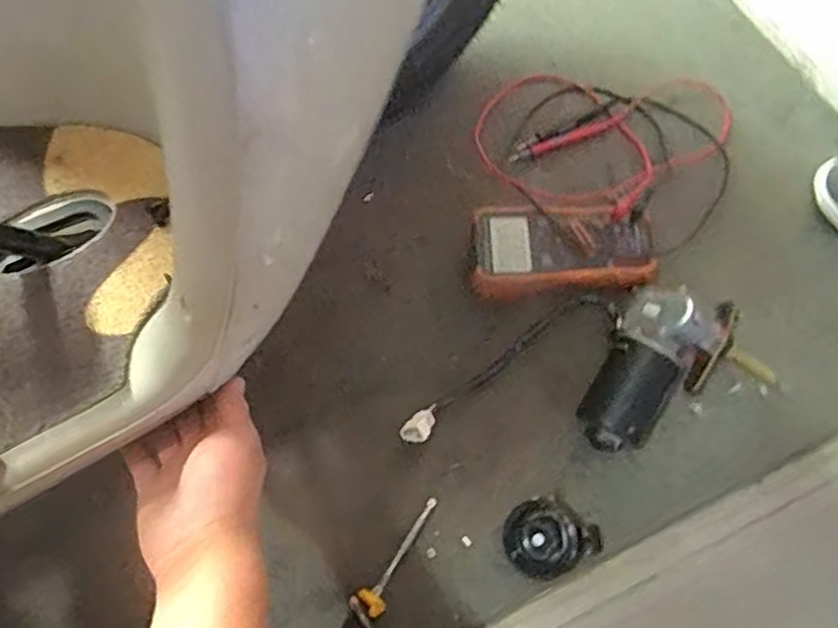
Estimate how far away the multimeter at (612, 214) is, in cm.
70.2
